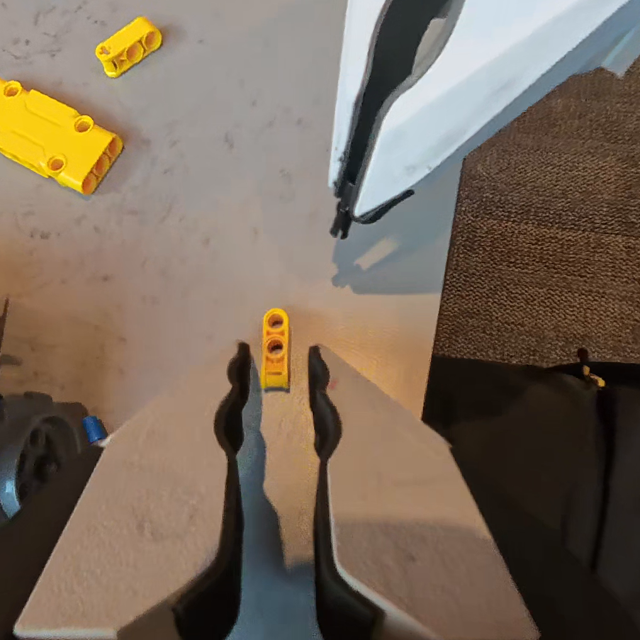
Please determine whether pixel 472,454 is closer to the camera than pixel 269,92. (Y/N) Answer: N
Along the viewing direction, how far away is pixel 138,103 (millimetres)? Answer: About 191 mm
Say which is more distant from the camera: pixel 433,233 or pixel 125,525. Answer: Pixel 433,233
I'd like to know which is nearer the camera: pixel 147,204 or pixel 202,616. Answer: Pixel 202,616
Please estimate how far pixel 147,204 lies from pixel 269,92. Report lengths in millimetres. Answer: About 58 mm
